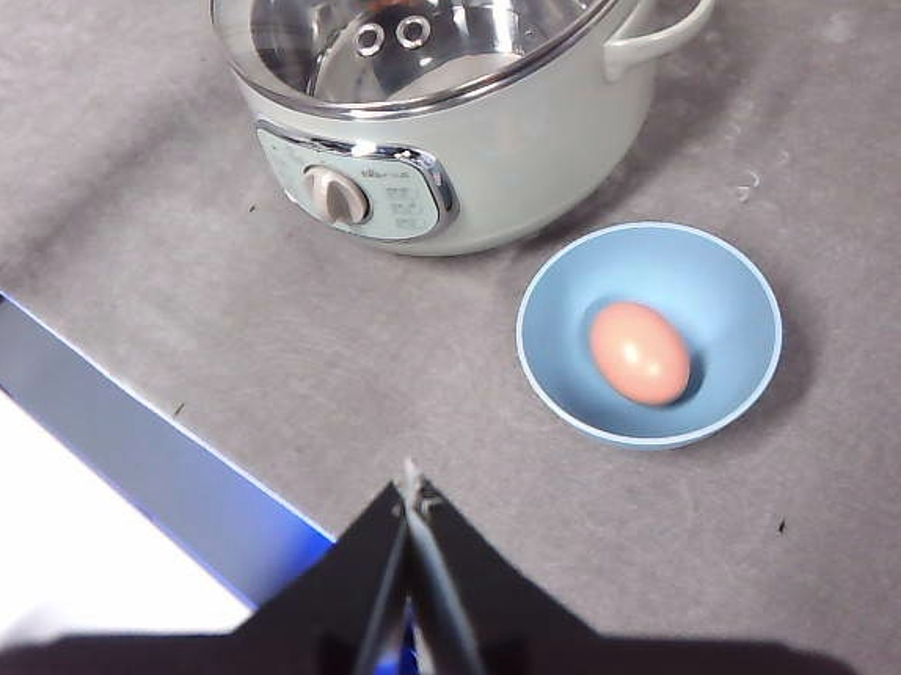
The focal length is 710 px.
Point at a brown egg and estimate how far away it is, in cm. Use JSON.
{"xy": [641, 350], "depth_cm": 35.7}
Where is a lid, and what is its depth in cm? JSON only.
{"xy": [415, 43], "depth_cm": 49.8}
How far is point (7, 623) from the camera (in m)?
0.41
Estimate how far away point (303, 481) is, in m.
0.41
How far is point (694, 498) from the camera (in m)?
0.35
